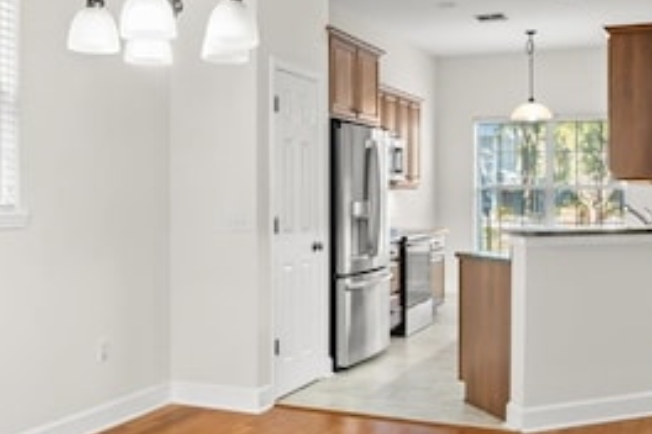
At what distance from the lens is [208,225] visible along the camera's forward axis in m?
4.84

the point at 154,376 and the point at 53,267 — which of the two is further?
the point at 154,376

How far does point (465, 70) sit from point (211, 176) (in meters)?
5.79

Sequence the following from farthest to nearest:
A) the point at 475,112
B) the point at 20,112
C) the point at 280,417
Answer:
the point at 475,112, the point at 280,417, the point at 20,112

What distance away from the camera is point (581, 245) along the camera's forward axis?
438 centimetres

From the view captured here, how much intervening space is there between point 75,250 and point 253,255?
3.37 ft

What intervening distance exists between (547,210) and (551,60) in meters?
1.77

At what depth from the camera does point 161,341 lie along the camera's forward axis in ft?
16.0

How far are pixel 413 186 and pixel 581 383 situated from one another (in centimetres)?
473

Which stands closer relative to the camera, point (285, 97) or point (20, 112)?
point (20, 112)

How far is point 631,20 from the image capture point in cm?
795

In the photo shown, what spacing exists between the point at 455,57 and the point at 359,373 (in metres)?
5.35

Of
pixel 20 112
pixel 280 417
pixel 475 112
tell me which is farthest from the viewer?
pixel 475 112

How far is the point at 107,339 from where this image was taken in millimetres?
4437

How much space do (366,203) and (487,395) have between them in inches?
75.5

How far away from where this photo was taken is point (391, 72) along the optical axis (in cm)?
853

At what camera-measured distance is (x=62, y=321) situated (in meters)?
4.12

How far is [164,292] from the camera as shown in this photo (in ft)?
16.0

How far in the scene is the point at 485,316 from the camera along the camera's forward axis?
15.6ft

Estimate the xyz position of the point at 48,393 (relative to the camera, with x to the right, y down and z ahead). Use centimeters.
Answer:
(-139, 88, 405)

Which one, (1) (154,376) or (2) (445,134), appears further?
(2) (445,134)

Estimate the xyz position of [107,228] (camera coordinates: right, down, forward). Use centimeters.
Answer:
(-120, 6, 442)

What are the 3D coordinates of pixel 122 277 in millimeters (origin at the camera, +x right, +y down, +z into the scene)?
(-1144, 337, 4535)
